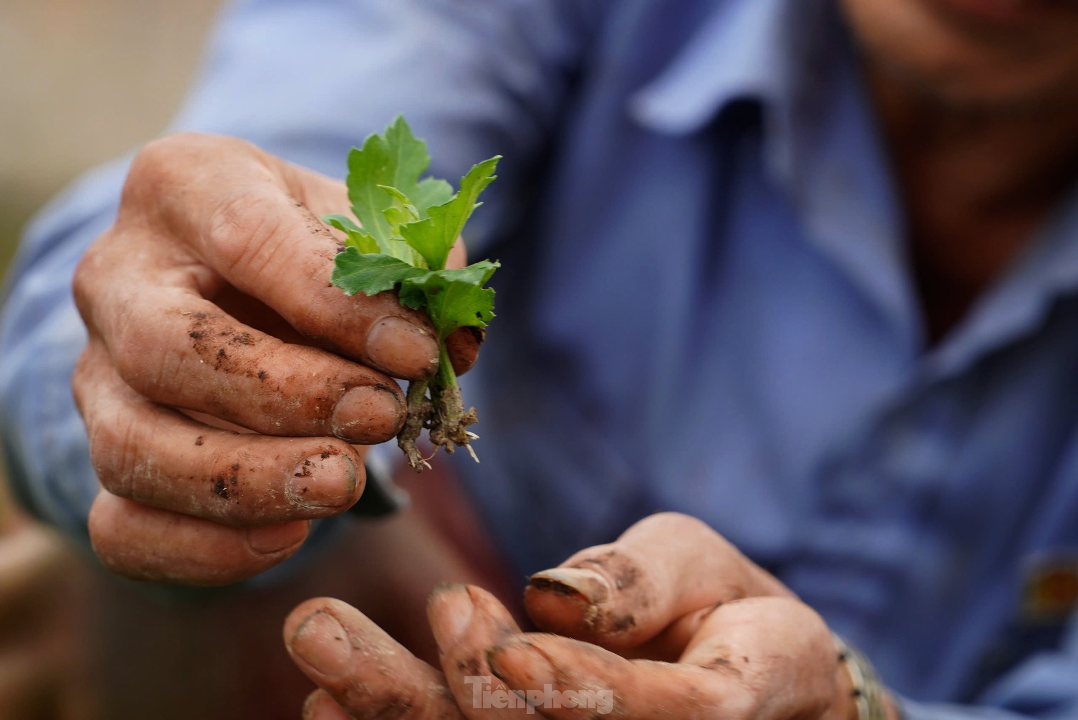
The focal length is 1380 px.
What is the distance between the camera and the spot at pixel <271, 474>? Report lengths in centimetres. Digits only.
28.4
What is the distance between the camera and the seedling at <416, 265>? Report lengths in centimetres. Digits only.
30.7
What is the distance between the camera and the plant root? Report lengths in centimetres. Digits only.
31.1
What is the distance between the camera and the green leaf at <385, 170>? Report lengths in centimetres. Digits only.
31.8
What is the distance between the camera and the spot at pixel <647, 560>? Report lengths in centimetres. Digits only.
30.9
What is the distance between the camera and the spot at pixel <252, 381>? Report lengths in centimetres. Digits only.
28.4
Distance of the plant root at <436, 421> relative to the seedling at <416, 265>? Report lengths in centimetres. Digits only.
3.5
